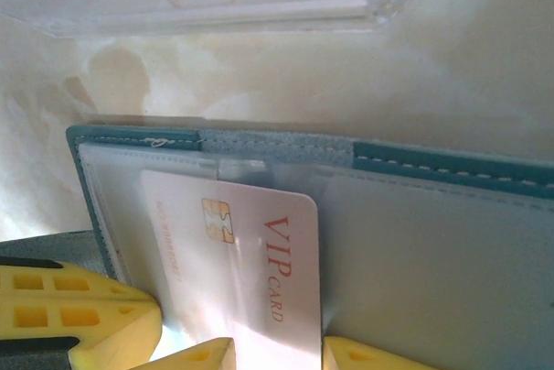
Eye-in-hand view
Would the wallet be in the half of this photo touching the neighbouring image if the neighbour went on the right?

yes

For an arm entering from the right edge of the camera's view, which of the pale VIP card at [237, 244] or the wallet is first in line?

the wallet

